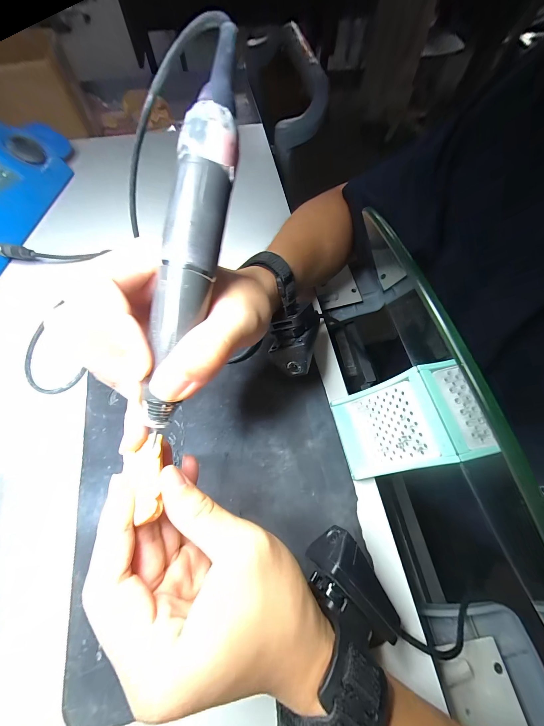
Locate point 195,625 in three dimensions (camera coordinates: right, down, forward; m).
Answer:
(-0.032, 0.111, 0.111)

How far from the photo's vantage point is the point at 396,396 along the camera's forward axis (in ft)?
0.76

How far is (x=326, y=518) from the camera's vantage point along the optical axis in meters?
0.23

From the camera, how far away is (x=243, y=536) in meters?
0.13

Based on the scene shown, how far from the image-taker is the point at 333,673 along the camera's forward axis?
0.13 metres

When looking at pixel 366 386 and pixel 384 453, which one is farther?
pixel 366 386

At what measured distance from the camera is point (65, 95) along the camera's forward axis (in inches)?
18.92

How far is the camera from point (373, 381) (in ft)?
1.27

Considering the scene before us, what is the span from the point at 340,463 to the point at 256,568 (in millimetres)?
141

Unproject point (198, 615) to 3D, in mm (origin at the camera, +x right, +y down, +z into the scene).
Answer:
(-32, 110, 114)

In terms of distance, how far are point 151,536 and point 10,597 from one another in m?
0.19

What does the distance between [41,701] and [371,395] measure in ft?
1.09

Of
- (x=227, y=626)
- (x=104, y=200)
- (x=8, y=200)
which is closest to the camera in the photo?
(x=227, y=626)

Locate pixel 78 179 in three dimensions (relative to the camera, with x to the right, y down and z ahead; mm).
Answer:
(-333, -316, 450)

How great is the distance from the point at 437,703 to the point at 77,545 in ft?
0.95

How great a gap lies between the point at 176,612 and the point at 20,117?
0.89 meters

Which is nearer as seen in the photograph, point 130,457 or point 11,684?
point 130,457

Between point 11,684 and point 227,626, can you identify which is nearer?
point 227,626

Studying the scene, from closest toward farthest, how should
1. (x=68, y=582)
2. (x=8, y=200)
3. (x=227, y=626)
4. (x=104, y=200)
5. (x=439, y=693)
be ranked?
(x=227, y=626) < (x=439, y=693) < (x=68, y=582) < (x=8, y=200) < (x=104, y=200)

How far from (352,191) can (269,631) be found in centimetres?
39.0

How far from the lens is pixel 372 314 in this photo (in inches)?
16.01

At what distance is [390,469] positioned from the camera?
226mm

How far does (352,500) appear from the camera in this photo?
0.24 m
